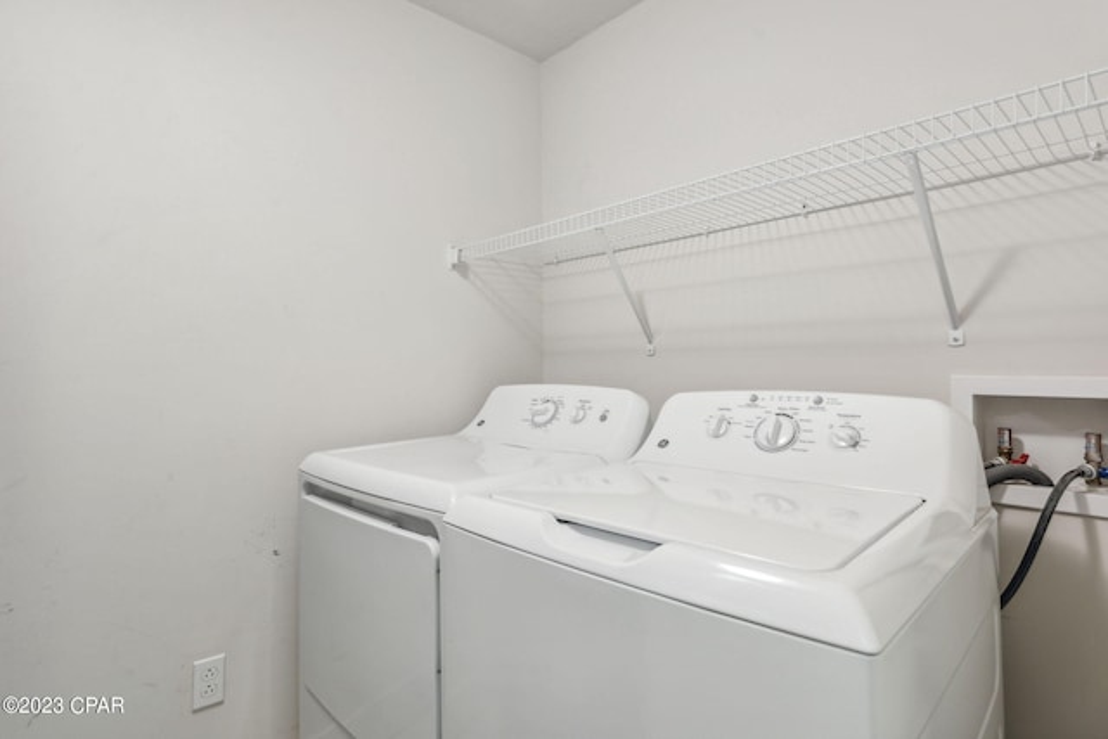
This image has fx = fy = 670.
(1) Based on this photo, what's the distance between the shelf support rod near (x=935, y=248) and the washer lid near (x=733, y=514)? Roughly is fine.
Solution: 659 millimetres
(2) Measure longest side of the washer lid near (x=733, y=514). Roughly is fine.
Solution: 582 millimetres
